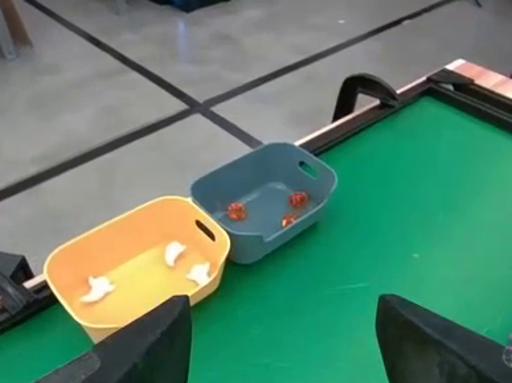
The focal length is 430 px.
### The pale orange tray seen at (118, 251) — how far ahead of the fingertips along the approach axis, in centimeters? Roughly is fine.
30 cm.

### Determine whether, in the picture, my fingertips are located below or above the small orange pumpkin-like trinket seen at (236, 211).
The fingertips appear below the small orange pumpkin-like trinket seen at (236, 211) in the picture.

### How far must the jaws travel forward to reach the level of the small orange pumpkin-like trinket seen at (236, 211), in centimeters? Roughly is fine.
Approximately 39 cm.

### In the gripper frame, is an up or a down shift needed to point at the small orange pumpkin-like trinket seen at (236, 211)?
Move down.

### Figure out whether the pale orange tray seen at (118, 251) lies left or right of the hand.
Easy: left.

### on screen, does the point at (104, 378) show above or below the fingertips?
The point at (104, 378) appears below the fingertips in the photo.

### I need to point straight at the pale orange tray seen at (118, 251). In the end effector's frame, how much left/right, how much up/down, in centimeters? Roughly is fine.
The gripper should go 14 cm to the left and 10 cm down.

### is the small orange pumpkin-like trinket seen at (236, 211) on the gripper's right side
no

